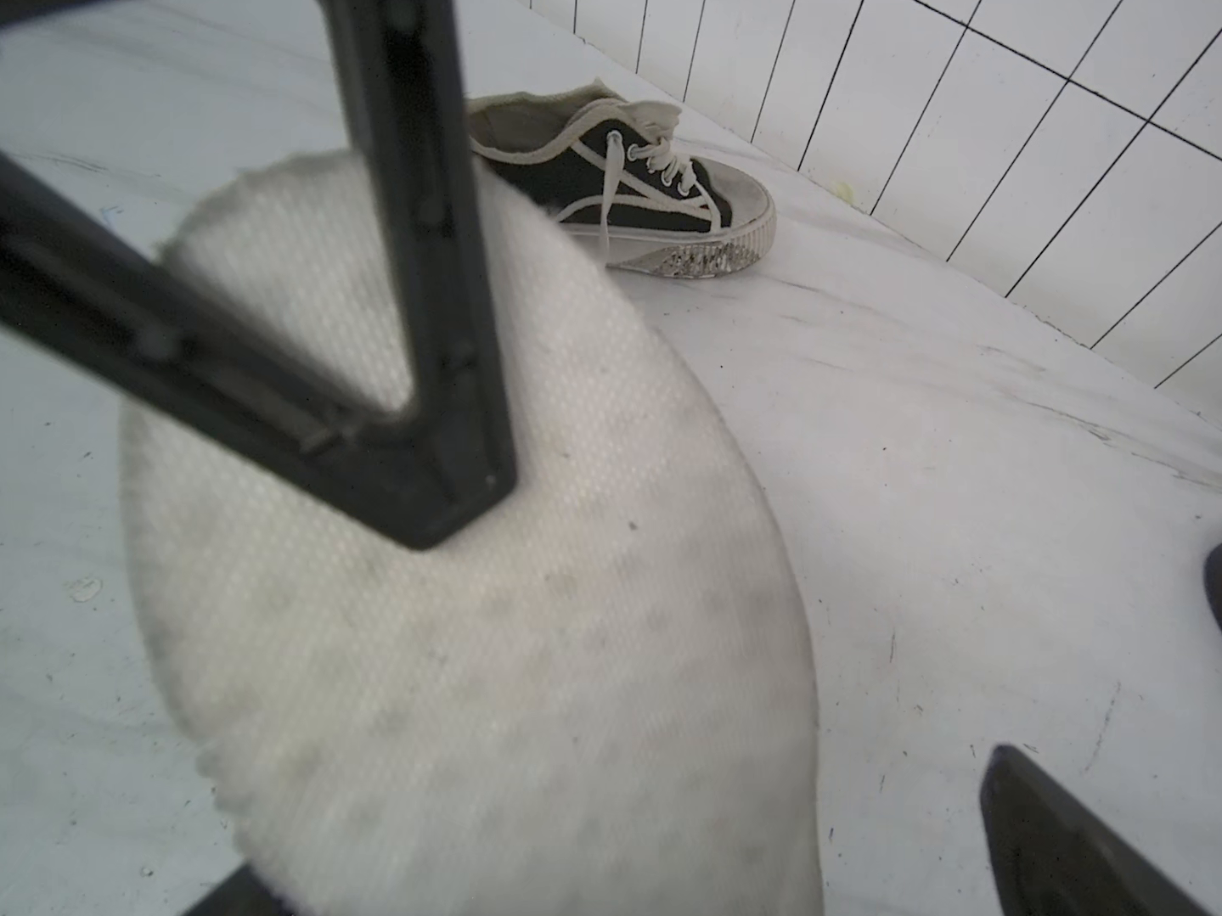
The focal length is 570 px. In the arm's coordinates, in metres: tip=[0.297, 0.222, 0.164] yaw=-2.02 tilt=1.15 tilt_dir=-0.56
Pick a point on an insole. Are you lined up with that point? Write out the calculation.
Insole: at (472, 655)
Spot straight below the gripper: (594, 872)
Gap right in the picture ~ -0.036 m
Gap up in the picture ~ 0.006 m
Picture right, in the arm's axes = (cos(yaw), sin(yaw)) = (cos(-2.02), sin(-2.02)) = (-0.434, -0.901)
Picture up, in the arm's axes = (-sin(yaw), cos(yaw)) = (0.901, -0.434)
Move = gap right * picture right + gap up * picture up = -0.036 * (-0.434, -0.901) + 0.006 * (0.901, -0.434) = (0.021, 0.030) m
Target = tip + move = (0.297, 0.222) + (0.021, 0.030) = (0.318, 0.252) m
Distance to move = sqrt(0.021**2 + 0.030**2) = 0.037 m
Lined up (within 0.02 m)? 0.037 >= 0.02, so no
